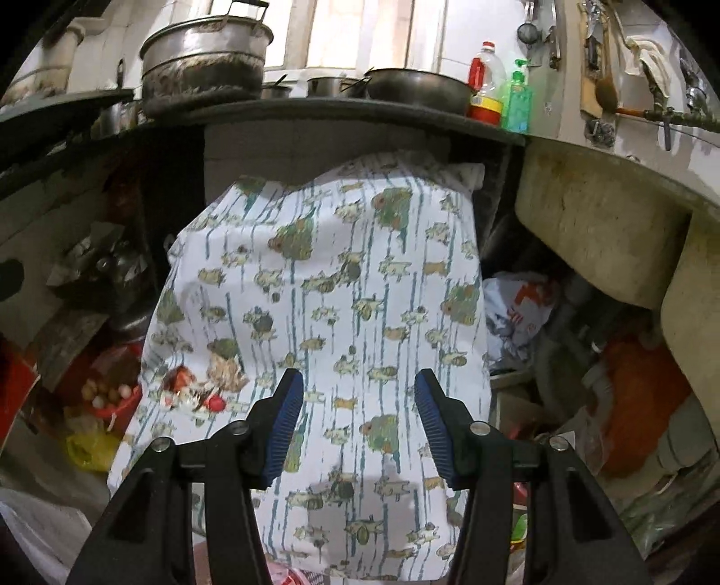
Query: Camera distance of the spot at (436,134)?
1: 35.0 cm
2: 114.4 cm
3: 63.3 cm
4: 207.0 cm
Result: 3
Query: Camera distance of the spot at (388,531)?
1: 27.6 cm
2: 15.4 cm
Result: 1
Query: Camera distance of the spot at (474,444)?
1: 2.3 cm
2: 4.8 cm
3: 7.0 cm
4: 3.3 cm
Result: 3
